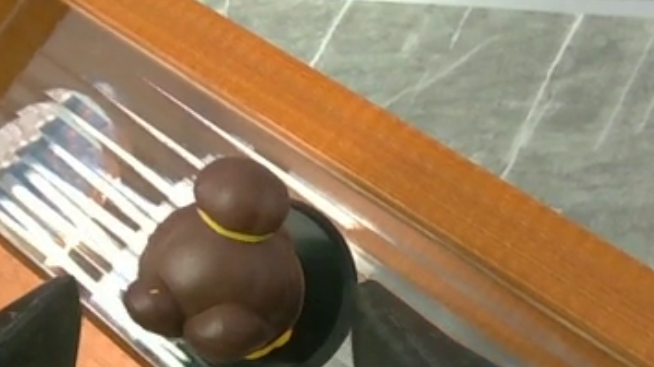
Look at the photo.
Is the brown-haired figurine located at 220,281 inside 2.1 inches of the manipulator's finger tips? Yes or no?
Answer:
Yes
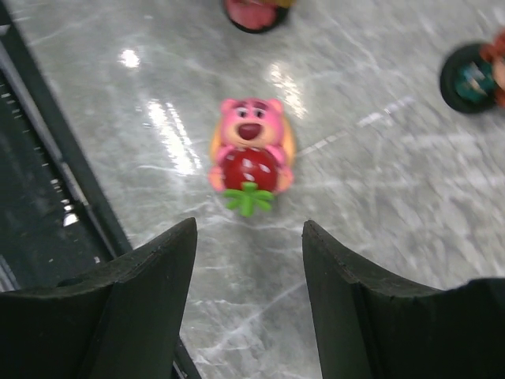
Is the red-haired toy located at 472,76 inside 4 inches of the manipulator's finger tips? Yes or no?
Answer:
No
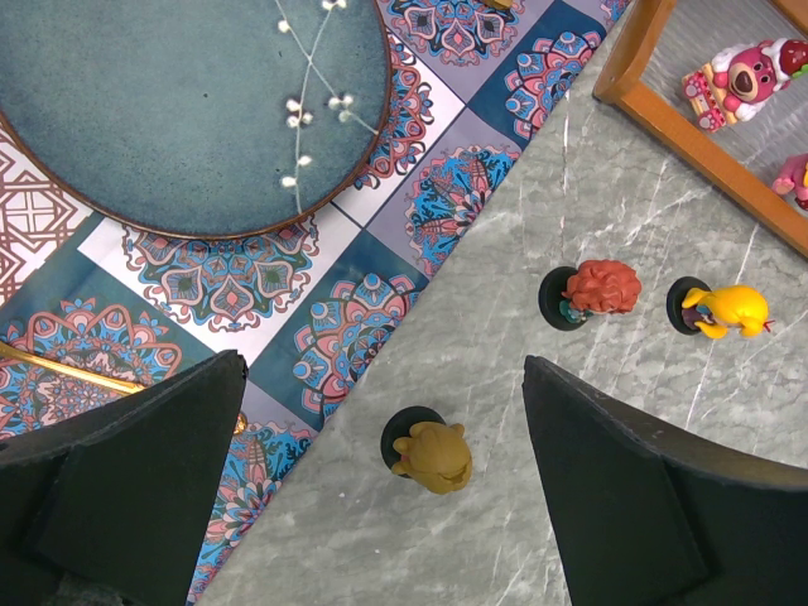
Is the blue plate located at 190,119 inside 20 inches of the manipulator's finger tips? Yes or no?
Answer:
Yes
